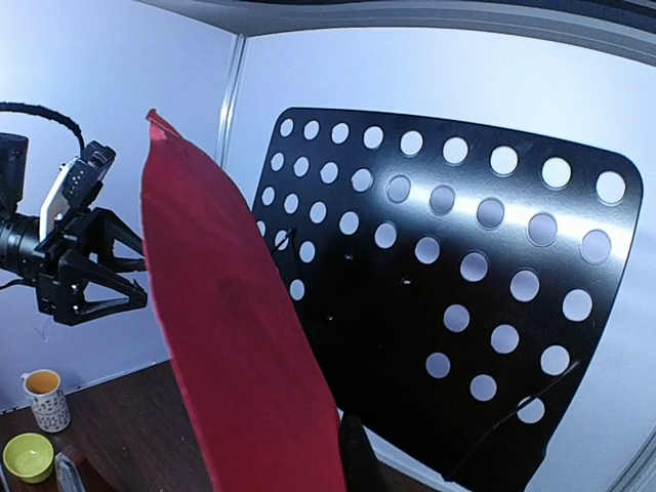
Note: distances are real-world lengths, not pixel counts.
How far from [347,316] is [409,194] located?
128 millimetres

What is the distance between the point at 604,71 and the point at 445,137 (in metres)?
0.41

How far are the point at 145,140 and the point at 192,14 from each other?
33.9 cm

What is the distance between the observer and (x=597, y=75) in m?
0.40

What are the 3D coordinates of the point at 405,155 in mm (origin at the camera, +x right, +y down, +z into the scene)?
(64, -78, 297)

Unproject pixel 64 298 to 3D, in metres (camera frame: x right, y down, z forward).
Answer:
(-0.217, 0.044, 0.220)

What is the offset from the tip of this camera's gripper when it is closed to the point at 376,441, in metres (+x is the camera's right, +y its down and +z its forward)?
(0.102, 0.416, 0.644)

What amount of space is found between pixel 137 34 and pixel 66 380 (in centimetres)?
85.5

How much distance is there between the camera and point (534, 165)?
0.735ft

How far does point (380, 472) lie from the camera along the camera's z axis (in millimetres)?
63

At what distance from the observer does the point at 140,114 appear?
68.9 cm

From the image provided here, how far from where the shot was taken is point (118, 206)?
717 millimetres

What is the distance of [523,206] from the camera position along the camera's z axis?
0.23 m

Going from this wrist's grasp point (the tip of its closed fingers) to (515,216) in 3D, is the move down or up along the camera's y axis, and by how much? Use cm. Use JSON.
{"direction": "up", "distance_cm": 7.5}

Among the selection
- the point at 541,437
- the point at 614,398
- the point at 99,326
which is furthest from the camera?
the point at 99,326

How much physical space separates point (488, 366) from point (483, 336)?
24 millimetres

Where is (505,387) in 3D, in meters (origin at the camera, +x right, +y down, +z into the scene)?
(0.132, 0.110, 0.228)

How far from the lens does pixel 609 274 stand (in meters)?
0.18

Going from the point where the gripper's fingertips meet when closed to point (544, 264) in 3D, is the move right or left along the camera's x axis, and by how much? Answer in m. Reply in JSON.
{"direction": "right", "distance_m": 0.149}

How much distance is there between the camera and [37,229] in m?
0.23

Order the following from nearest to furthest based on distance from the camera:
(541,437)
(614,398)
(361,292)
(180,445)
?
1. (541,437)
2. (361,292)
3. (614,398)
4. (180,445)

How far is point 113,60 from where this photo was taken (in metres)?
0.58

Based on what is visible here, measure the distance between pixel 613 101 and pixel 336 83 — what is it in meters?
0.53

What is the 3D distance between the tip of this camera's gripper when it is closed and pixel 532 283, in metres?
0.20

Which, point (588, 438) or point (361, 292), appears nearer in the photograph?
point (361, 292)

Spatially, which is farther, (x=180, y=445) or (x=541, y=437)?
(x=180, y=445)

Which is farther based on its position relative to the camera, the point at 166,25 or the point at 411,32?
the point at 166,25
